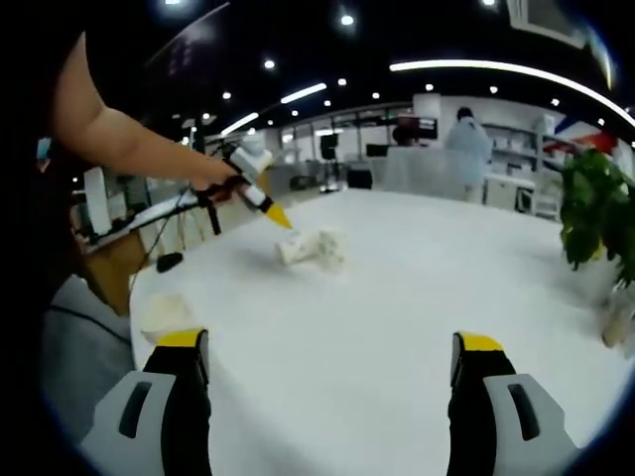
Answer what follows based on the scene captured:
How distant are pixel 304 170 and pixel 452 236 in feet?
18.217

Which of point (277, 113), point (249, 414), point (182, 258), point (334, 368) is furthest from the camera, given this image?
point (277, 113)

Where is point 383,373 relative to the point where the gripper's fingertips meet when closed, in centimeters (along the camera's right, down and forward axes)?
(5.2, 9.5, 7.0)

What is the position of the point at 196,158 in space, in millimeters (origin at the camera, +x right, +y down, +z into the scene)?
(-233, -149, 301)

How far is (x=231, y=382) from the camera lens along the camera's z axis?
0.191 meters

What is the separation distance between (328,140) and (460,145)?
3390mm

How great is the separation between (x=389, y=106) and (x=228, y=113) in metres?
4.344

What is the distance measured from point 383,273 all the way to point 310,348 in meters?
0.212

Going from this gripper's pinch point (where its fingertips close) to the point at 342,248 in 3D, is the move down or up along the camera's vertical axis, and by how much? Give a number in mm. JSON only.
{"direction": "up", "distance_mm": 42}

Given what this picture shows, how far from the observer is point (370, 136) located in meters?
5.164

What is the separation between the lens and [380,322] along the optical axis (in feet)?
0.901

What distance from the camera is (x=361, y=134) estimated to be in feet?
17.166

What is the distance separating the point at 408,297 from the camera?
316 mm

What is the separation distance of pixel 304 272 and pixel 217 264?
24.2cm

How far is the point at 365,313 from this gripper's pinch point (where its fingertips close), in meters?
0.182

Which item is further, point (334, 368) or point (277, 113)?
point (277, 113)

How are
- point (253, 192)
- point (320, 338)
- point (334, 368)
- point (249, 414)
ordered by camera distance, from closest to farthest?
point (249, 414), point (334, 368), point (320, 338), point (253, 192)

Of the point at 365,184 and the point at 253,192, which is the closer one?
the point at 253,192

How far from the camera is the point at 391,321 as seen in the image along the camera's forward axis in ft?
0.895

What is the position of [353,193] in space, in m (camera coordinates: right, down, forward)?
(0.143, -0.259, 1.119)

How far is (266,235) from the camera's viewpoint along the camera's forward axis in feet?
2.096

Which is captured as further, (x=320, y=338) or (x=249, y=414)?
(x=320, y=338)

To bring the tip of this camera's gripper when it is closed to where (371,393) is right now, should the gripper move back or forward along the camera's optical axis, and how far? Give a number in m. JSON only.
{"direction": "forward", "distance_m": 0.048}

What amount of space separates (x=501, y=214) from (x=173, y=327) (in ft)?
3.420

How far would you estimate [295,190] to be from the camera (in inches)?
218.92

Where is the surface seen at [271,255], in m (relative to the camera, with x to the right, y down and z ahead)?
(-0.138, 0.035, 0.505)

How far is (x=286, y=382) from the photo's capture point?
0.644 ft
